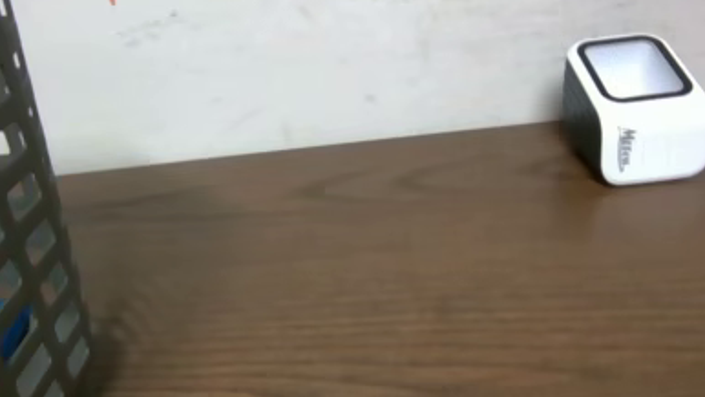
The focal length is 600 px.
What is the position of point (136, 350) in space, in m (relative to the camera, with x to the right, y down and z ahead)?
(-0.137, 0.096, 0.365)

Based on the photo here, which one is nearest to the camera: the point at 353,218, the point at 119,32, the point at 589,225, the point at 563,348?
the point at 563,348

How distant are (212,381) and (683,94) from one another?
406mm

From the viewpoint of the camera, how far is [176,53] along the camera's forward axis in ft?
1.91

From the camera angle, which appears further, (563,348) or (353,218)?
(353,218)

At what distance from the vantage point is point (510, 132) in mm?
602

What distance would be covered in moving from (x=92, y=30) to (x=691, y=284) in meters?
0.55

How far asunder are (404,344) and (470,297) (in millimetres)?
60

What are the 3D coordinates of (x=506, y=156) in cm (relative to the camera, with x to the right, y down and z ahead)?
(14.0, -3.7, 55.3)

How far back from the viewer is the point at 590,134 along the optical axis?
19.50 inches

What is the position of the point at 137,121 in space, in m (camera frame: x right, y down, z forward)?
(-0.222, -0.079, 0.613)

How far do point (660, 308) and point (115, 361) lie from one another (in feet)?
1.09

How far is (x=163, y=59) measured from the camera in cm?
58.6

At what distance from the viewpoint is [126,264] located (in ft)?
1.49

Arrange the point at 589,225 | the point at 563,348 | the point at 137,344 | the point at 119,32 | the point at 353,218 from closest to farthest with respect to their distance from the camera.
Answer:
the point at 563,348
the point at 137,344
the point at 589,225
the point at 353,218
the point at 119,32

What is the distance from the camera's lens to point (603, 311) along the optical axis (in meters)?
0.36

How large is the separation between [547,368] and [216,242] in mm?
270

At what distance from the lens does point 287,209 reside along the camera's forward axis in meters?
0.51

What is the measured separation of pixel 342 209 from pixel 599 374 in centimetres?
24.6

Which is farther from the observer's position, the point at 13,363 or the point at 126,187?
the point at 126,187

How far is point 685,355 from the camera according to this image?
320 mm

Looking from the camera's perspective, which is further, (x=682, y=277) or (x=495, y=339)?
(x=682, y=277)

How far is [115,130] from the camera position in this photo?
616mm
